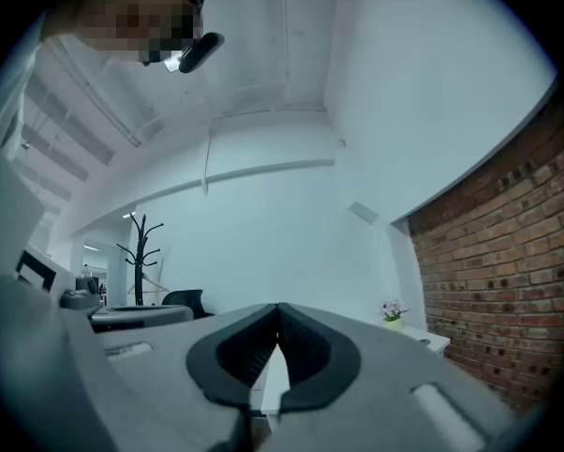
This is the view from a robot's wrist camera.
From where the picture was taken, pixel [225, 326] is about 6.5 centimetres away.
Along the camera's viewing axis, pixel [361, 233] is 112.4 centimetres out.
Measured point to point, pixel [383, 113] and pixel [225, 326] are 139.3 centimetres apart.
